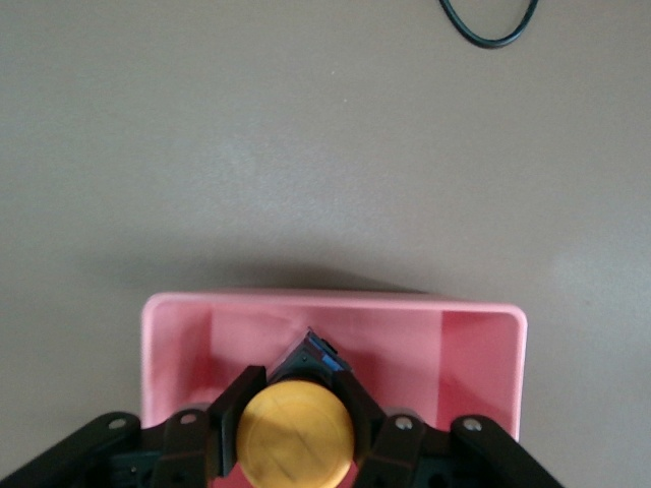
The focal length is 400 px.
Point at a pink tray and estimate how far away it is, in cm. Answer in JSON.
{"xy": [444, 360], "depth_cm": 21.7}
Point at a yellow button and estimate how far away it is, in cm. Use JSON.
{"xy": [295, 429], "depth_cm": 12.6}
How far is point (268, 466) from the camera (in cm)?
12.4
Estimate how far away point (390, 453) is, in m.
0.096
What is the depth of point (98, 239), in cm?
20.8
